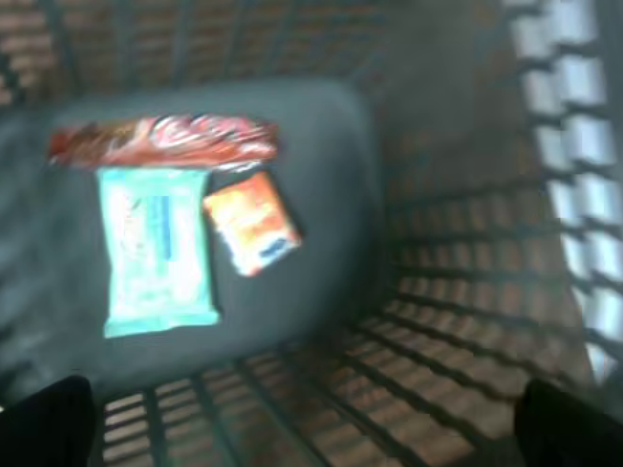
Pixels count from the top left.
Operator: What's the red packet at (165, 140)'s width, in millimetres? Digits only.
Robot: 39
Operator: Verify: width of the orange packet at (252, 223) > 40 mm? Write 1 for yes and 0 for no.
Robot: 1
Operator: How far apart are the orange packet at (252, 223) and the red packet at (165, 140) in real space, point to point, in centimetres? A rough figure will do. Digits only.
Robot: 9
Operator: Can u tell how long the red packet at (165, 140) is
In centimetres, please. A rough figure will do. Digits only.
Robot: 17
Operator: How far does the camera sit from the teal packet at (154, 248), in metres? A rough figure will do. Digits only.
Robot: 0.34
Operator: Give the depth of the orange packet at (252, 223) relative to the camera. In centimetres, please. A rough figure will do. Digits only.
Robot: 36
